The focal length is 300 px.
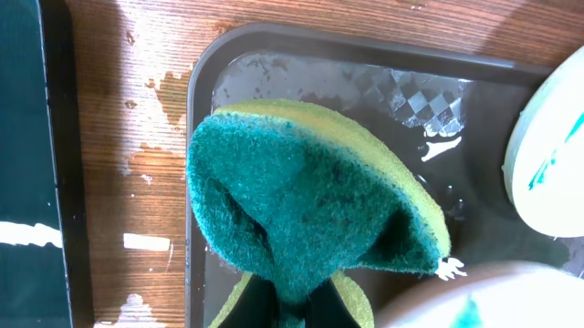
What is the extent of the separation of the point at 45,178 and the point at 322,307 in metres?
0.210

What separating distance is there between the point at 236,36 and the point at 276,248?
0.451 feet

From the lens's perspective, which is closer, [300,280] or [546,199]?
[300,280]

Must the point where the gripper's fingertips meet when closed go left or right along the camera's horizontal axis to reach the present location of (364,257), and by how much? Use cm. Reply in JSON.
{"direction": "right", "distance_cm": 2.0}

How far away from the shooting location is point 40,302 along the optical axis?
0.216m

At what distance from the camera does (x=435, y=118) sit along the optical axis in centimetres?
22.1

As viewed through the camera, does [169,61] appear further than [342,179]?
Yes

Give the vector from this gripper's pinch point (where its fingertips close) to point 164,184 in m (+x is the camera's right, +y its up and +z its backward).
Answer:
(-0.088, 0.020, -0.111)

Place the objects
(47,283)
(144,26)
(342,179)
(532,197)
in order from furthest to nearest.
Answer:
(532,197) > (47,283) > (144,26) > (342,179)

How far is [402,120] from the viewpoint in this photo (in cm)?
21.7

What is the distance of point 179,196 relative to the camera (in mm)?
211

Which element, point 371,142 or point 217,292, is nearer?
point 371,142

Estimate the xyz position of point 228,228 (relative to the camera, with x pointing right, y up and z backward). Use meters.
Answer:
(-0.017, -0.017, -0.080)

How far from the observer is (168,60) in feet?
0.597

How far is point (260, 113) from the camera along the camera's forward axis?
0.230 ft

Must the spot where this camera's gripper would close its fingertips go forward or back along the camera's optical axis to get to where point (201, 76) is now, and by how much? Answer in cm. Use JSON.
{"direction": "forward", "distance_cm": 8.0}

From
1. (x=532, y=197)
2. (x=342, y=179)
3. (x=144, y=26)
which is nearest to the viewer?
(x=342, y=179)

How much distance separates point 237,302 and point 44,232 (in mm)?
209

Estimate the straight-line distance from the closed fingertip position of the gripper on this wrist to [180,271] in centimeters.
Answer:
16.9

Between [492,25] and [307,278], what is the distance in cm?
23.0

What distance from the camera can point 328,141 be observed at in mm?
68

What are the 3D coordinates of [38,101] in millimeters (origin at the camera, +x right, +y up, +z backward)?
(-151, 38, -174)

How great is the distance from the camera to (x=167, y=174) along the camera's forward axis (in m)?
0.205

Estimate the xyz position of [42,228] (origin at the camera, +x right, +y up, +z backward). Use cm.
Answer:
(-17.0, -4.3, -19.9)

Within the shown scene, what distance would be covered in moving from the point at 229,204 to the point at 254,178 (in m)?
0.012

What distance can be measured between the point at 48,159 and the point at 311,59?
0.180 metres

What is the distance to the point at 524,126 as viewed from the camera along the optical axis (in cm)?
20.6
